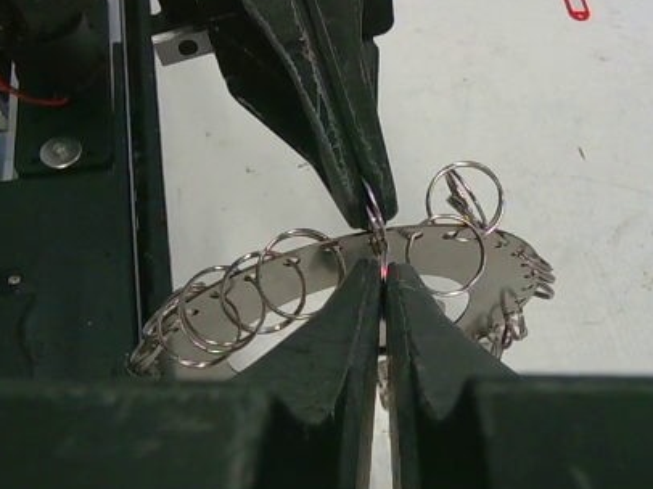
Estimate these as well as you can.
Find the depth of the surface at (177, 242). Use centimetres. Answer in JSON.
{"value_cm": 47.6}
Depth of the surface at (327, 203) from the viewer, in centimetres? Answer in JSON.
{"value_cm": 49.4}
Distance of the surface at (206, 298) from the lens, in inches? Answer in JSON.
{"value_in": 6.9}
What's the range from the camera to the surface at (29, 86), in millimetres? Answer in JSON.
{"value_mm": 512}
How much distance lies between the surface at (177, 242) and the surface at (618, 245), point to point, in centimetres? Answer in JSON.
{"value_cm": 33.8}
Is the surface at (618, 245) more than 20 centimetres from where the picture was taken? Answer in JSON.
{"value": true}
